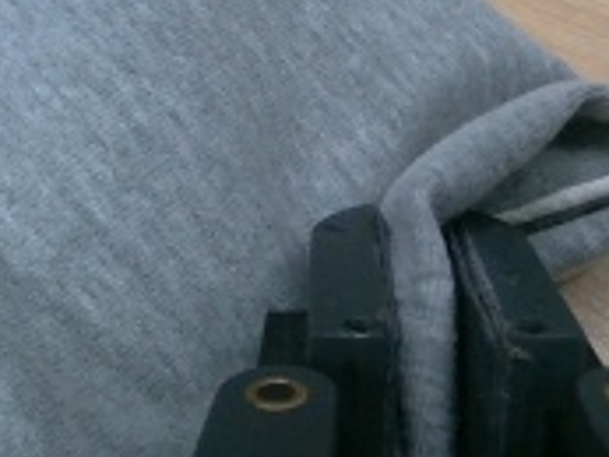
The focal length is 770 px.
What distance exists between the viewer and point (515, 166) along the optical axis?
9.4 cm

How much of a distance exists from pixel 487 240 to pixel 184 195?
3.8cm

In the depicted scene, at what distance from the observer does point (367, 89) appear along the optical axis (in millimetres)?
104

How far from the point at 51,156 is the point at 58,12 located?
2.5 cm

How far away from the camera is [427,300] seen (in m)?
0.086

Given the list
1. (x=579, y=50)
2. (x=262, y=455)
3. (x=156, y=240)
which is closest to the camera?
(x=262, y=455)

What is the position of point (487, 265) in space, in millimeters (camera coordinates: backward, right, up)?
(-85, 21, -4)

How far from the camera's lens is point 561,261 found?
0.099 metres

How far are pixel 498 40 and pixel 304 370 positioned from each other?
0.058 meters

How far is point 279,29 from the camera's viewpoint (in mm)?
109

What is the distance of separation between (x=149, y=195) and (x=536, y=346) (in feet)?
0.171

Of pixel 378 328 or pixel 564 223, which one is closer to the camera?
pixel 378 328

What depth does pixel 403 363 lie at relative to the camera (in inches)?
3.31

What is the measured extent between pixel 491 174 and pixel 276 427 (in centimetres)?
4.4

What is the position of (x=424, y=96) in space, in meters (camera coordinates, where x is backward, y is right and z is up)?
(-0.102, 0.016, 0.018)

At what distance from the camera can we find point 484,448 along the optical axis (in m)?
0.078

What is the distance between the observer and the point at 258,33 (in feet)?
0.356

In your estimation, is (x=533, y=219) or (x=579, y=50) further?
(x=579, y=50)

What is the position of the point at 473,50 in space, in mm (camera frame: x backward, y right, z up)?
(-103, 23, 24)

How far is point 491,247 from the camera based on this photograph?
0.089 m

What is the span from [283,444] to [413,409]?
0.079ft

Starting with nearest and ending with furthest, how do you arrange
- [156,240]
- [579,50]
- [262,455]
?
1. [262,455]
2. [156,240]
3. [579,50]

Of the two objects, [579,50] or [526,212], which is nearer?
[526,212]
